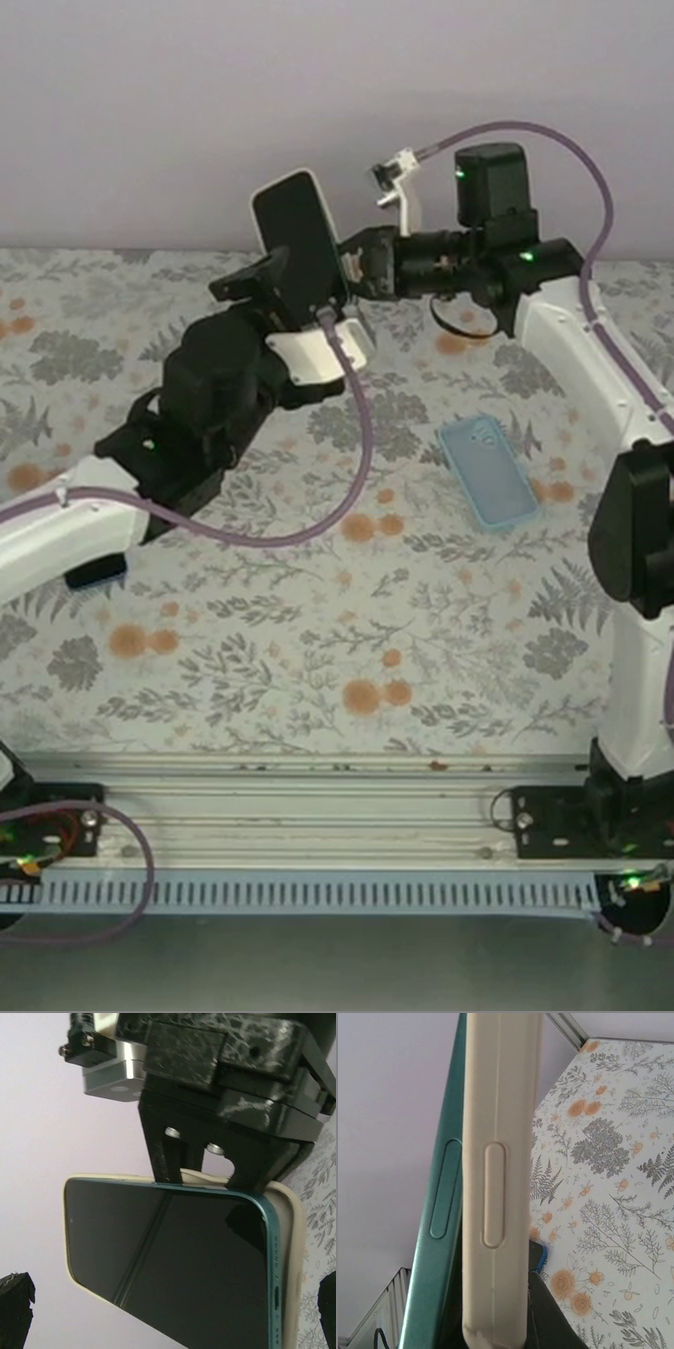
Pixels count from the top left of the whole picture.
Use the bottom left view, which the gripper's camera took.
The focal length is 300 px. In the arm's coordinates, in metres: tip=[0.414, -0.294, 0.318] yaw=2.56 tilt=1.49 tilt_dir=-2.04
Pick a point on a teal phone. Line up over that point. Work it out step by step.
Teal phone: pixel (179, 1258)
Going straight down, the gripper lands at: (262, 1332)
Offset right in the picture ≈ -0.015 m
Offset up in the picture ≈ 0.032 m
Picture right, in the arm's axes = (cos(yaw), sin(yaw)) = (cos(2.56), sin(2.56)) = (-0.836, 0.549)
Picture up, in the arm's axes = (-sin(yaw), cos(yaw)) = (-0.549, -0.836)
Move = offset right × picture right + offset up × picture up = -0.015 × (-0.836, 0.549) + 0.032 × (-0.549, -0.836) = (-0.005, -0.035) m
New position = tip + move = (0.414, -0.294) + (-0.005, -0.035) = (0.409, -0.329) m
Distance to move = √((-0.005)² + (-0.035)²) = 0.035 m
Lined up before moving (within 0.02 m)? 0.035 ≥ 0.02, so no
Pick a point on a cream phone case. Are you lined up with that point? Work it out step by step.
Cream phone case: pixel (292, 1244)
Going straight down, the gripper lands at: (262, 1332)
Offset right in the picture ≈ 0.026 m
Offset up in the picture ≈ 0.021 m
Picture right, in the arm's axes = (cos(yaw), sin(yaw)) = (cos(2.56), sin(2.56)) = (-0.836, 0.549)
Picture up, in the arm's axes = (-sin(yaw), cos(yaw)) = (-0.549, -0.836)
Move = offset right × picture right + offset up × picture up = 0.026 × (-0.836, 0.549) + 0.021 × (-0.549, -0.836) = (-0.033, -0.003) m
New position = tip + move = (0.414, -0.294) + (-0.033, -0.003) = (0.381, -0.297) m
Distance to move = √((-0.033)² + (-0.003)²) = 0.033 m
Lined up (within 0.02 m)? 0.033 ≥ 0.02, so no
